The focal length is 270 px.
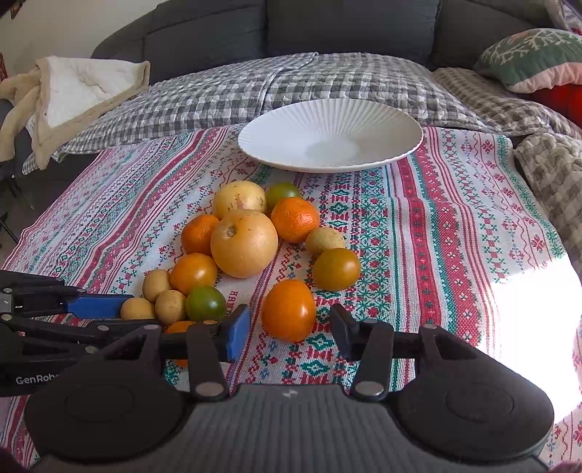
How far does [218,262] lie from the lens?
18.9 cm

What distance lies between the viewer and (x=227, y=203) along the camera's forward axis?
22.0 cm

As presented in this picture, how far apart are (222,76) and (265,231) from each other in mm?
535

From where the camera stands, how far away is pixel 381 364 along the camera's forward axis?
0.067m

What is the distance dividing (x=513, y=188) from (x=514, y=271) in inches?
5.21

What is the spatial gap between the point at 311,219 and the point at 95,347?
16.8 cm

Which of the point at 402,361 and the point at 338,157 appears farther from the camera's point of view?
the point at 338,157

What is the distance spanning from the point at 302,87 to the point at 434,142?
0.759ft

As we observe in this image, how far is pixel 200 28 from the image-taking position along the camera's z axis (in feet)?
2.456

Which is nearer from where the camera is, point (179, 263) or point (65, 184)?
point (179, 263)

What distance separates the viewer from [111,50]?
0.879 meters

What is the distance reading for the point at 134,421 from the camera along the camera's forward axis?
40mm

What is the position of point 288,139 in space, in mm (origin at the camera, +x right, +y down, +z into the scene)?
(-1, -135, 323)

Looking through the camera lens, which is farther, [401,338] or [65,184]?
[65,184]

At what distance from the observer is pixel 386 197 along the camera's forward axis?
226 mm

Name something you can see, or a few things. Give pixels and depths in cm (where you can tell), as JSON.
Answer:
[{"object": "cream blanket", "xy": [73, 95]}, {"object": "orange tomato", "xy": [289, 309], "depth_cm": 14.8}, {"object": "grey checked quilt", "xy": [255, 84], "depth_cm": 41.2}]

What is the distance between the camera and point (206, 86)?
457 mm

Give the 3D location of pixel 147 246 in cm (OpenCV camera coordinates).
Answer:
(-13.3, 0.0, 23.1)
